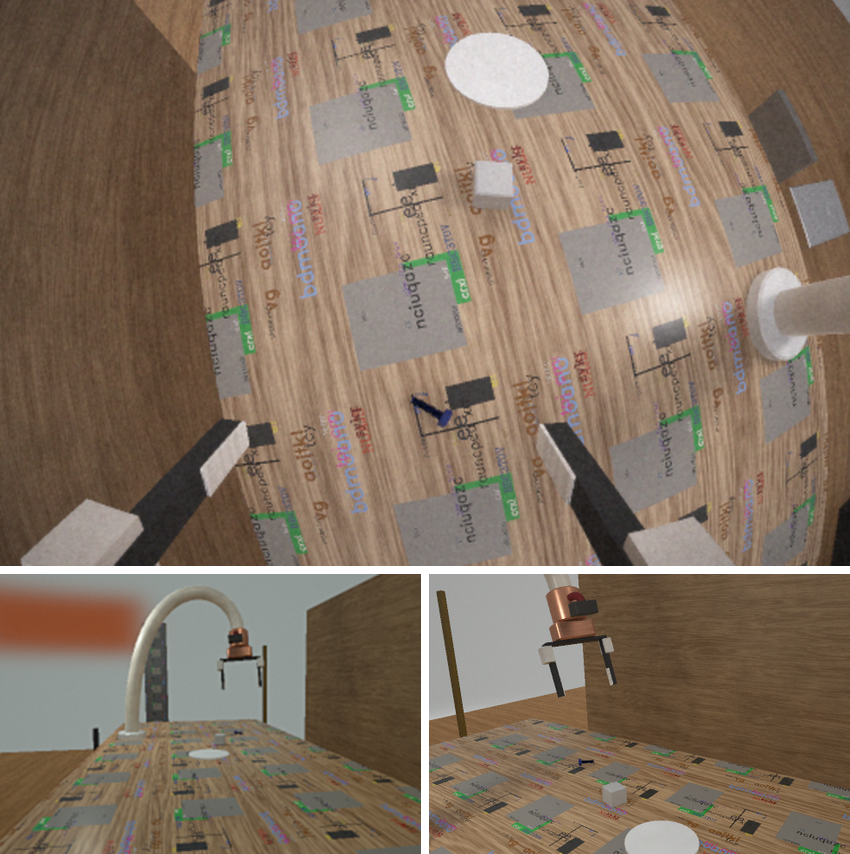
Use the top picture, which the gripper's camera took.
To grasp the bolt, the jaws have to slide right.
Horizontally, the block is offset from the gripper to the right.
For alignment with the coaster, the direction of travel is right.
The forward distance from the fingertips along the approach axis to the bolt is 0.14 m.
